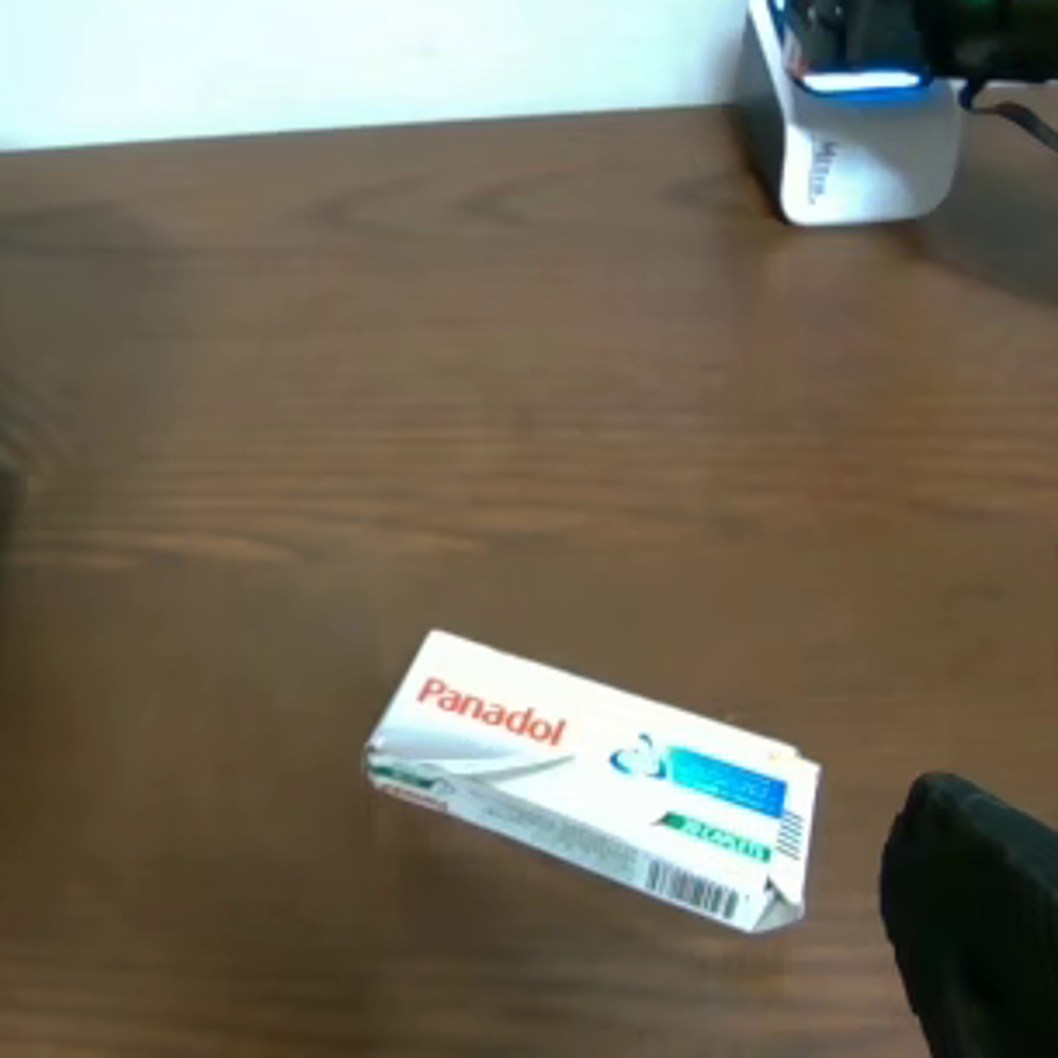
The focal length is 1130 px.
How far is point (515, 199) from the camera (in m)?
0.617
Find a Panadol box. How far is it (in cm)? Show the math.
Location: (664, 799)
Opposite edges: (386, 711), (807, 851)
Size in the image = sqrt((807 - 386)**2 + (851 - 711)**2) = 444 px
Real size ~ 12.8 cm
Depth = focal length * real size / size in the image = 1130 * 12.8 / 444 = 32.6 cm
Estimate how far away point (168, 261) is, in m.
0.593
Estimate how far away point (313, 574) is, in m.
0.430
